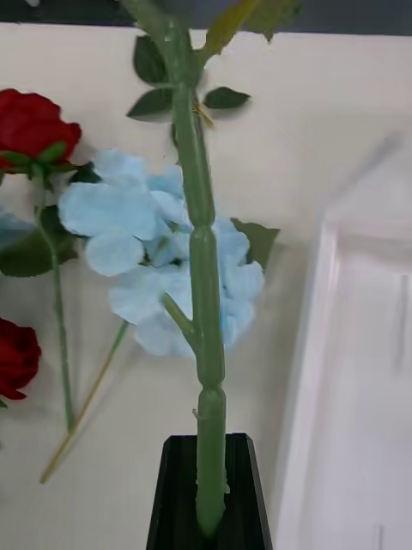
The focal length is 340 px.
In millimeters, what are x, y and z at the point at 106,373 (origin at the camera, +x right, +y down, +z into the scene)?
(-85, 87, 302)

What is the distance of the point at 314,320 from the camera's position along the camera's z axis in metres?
0.24

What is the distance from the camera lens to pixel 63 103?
37.8 cm

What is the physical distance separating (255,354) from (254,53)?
29.7 centimetres

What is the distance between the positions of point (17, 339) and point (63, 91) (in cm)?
28.1

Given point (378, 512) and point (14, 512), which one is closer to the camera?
point (378, 512)

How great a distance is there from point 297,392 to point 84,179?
0.28m

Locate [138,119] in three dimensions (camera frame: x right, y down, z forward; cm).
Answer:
(-6.6, -16.4, 35.1)

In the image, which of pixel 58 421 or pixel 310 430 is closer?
pixel 310 430

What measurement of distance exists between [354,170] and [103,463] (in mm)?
334

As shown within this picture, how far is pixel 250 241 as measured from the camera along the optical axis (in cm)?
29.7

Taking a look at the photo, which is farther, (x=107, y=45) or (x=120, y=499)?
(x=107, y=45)

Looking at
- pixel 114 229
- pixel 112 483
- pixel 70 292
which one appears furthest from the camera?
pixel 70 292

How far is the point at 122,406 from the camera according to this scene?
0.963 ft

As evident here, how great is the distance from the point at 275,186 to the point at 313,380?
17.0 centimetres

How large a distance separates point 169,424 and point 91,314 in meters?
0.12

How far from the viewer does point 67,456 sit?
294mm

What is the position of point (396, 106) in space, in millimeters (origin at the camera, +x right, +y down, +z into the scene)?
(174, -152, 299)

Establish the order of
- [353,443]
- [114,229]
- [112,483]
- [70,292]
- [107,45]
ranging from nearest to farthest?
[114,229] < [353,443] < [112,483] < [70,292] < [107,45]

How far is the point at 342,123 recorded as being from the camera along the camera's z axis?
306 mm

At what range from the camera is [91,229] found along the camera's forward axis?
226 millimetres

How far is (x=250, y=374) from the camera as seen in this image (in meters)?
0.28

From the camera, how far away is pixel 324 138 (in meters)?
0.31
